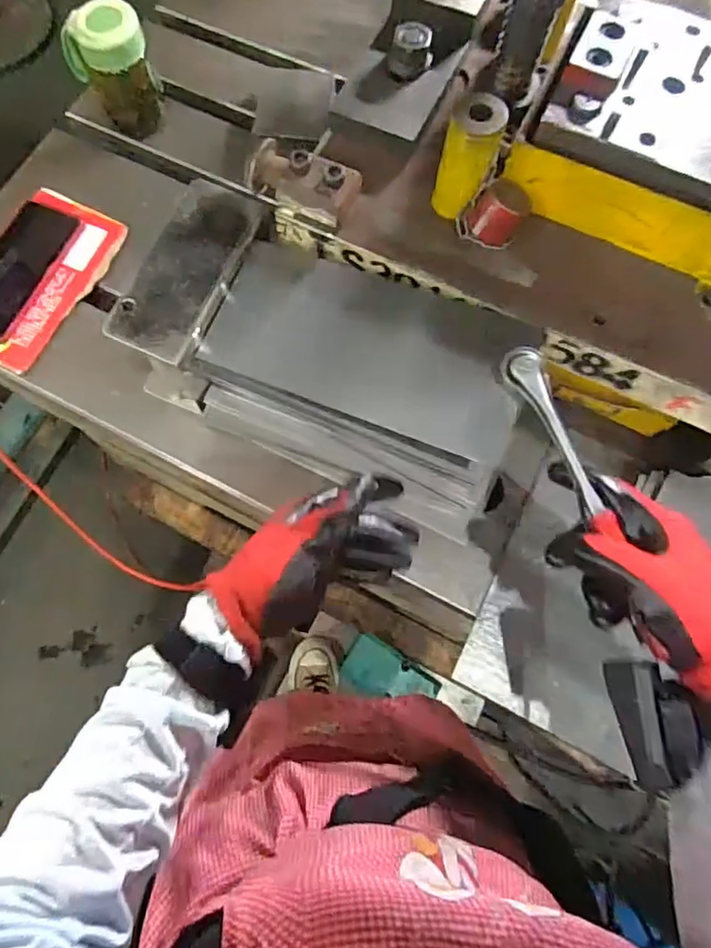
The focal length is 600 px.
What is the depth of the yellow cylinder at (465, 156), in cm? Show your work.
Edges: (489, 93), (451, 221)
True size: about 10.4 cm
Size in the image = sqrt((489 - 451)^2 + (221 - 93)^2) = 134 px
Distance = focal length * true size / size in the image = 600 * 10.4 / 134 = 46.6 cm
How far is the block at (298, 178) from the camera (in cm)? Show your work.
Edges: (251, 158), (352, 203)
True size: about 9.1 cm
Size in the image = sqrt((352 - 251)^2 + (203 - 158)^2) = 111 px
Distance = focal length * true size / size in the image = 600 * 9.1 / 111 = 49.2 cm
